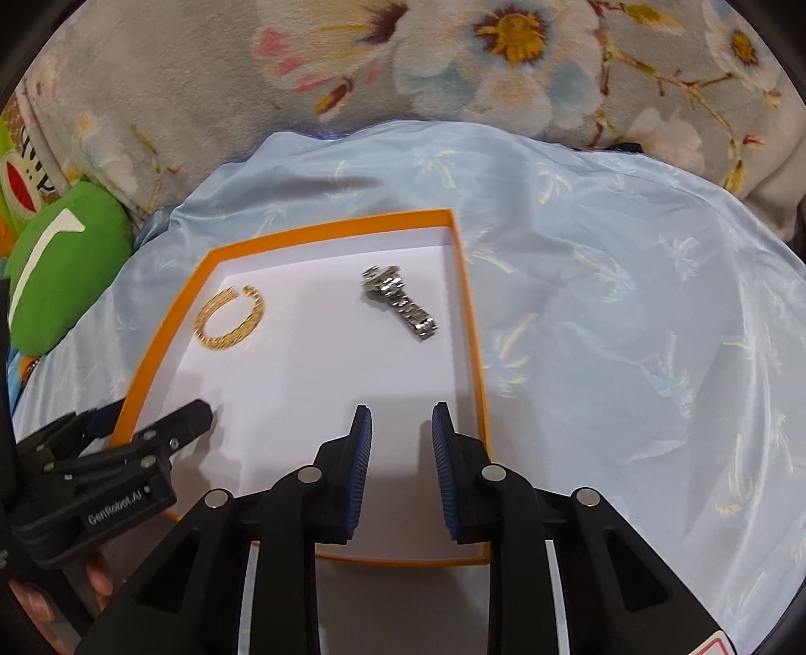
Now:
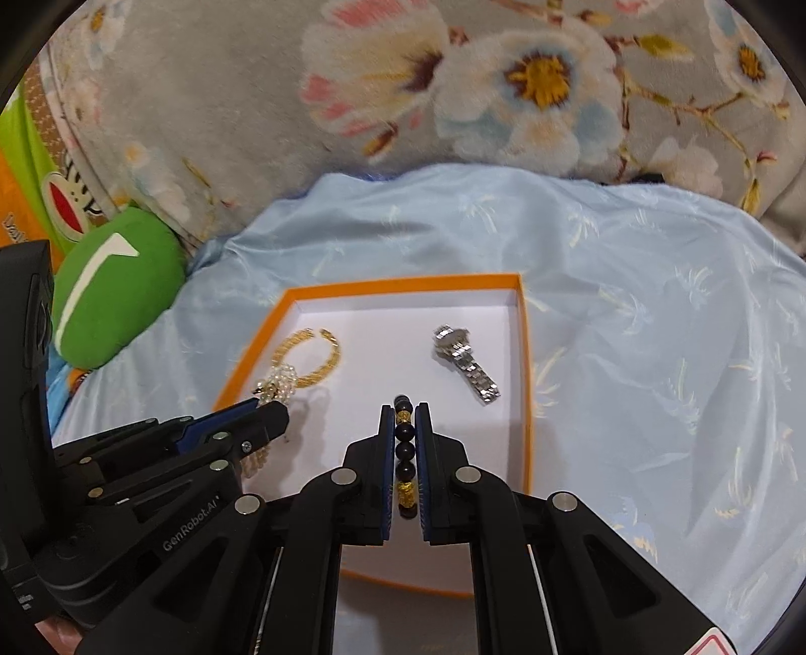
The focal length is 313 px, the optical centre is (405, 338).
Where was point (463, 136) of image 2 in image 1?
[423, 91]
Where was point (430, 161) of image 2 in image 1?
[387, 118]
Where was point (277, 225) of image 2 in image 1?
[219, 188]
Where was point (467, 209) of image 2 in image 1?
[423, 164]
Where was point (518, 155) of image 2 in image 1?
[483, 114]
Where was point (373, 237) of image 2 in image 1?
[317, 195]
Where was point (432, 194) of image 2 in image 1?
[385, 148]
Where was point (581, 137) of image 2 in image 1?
[554, 98]
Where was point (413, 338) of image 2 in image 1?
[354, 302]
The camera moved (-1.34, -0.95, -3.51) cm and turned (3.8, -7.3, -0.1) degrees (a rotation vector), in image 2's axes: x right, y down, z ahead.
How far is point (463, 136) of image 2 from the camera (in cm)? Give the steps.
In image 1: (423, 91)
Lens distortion: too large to triangulate
Estimated depth ≈ 29.6 cm
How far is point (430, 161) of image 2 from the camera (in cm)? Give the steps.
In image 1: (387, 118)
Lens distortion: too large to triangulate
Estimated depth ≈ 33.0 cm
